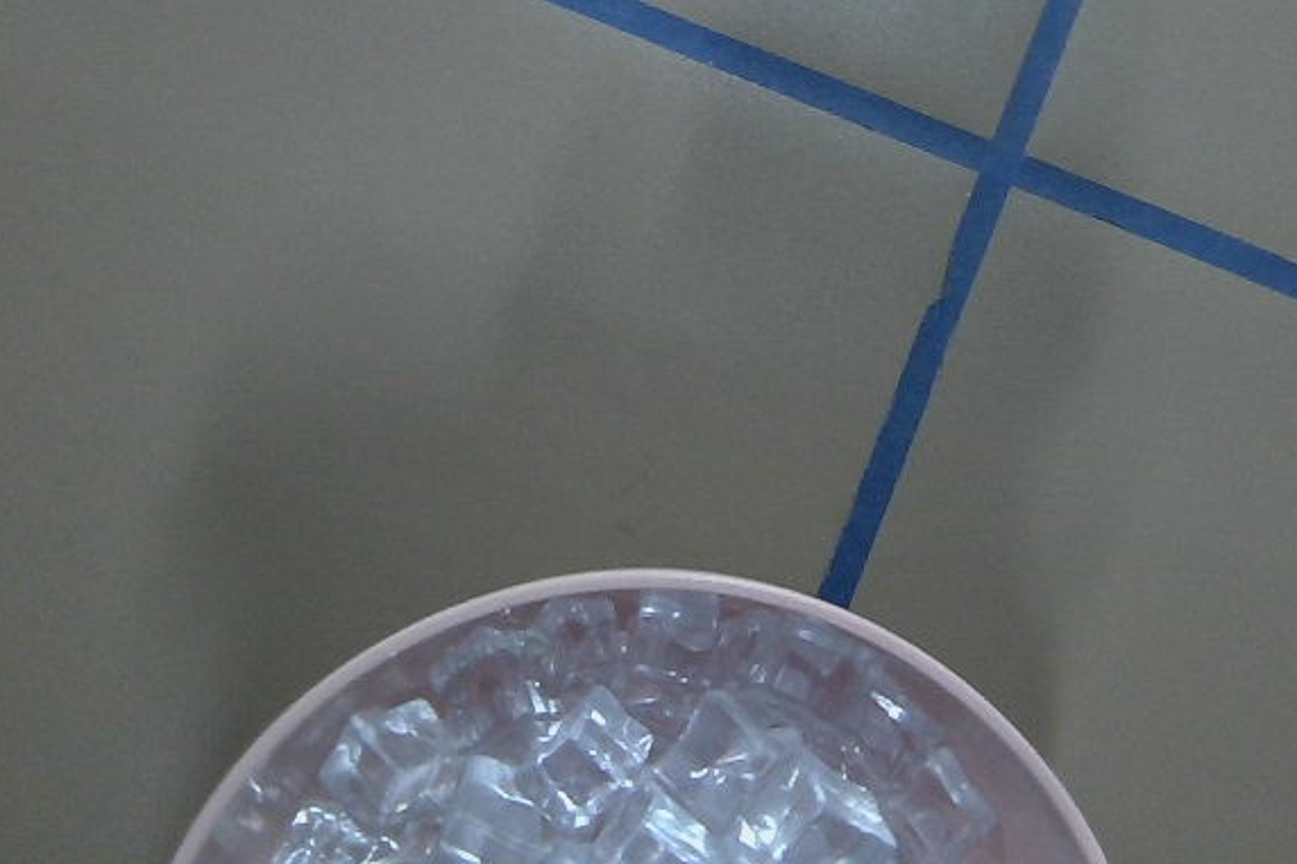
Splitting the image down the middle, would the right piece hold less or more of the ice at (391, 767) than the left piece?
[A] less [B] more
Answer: [A]
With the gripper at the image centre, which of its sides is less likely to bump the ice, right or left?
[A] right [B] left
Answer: [A]
